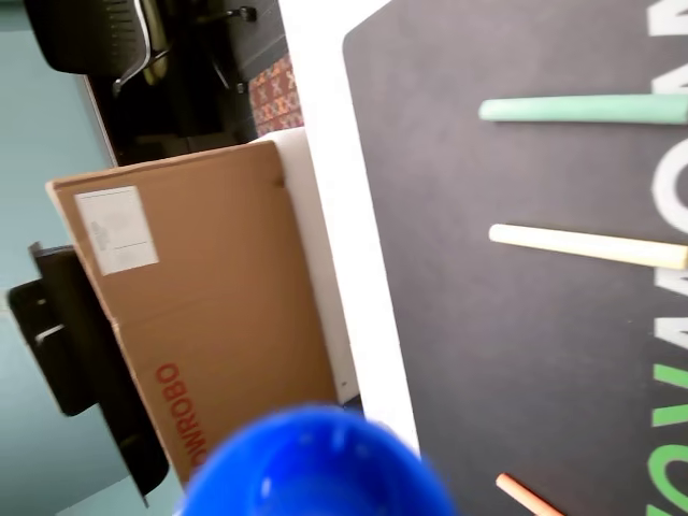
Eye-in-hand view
- Quick one: the spot at 66,41 or the spot at 320,264, which is farther out from the camera?
- The spot at 66,41
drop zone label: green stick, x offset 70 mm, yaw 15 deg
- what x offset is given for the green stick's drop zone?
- The x offset is 70 mm.
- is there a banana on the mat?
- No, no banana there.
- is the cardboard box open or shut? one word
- Shut
- Estimate how far from the lens the cardboard box at 205,324 is. Answer in inches.
- 16.5 inches
- What's the camera-distance offset of the spot at 134,187 beyond the spot at 533,142 in inches?
- 7.1 inches
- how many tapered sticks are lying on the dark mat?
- There are three sticks on the mat.
- Between the spot at 431,413 and the spot at 482,32, what's closest to the camera?
- The spot at 482,32
